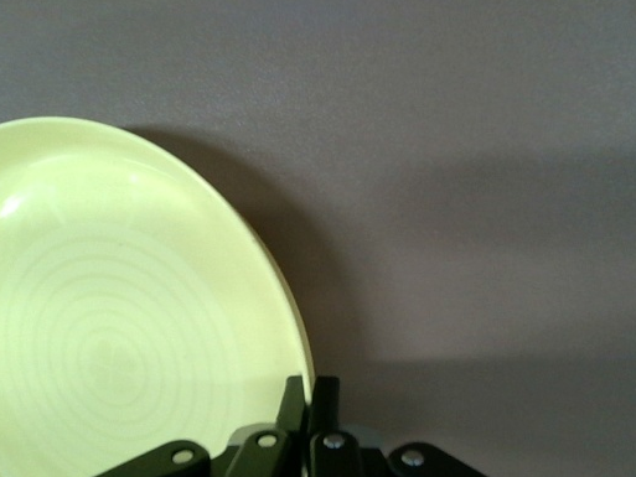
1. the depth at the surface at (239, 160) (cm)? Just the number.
16.7
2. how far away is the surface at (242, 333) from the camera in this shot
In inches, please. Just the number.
6.7
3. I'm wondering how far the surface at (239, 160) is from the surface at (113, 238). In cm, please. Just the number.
5.6
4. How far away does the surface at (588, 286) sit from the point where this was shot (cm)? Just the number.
14.8
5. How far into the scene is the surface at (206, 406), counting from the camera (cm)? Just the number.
18.2
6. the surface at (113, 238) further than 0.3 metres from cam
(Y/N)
N
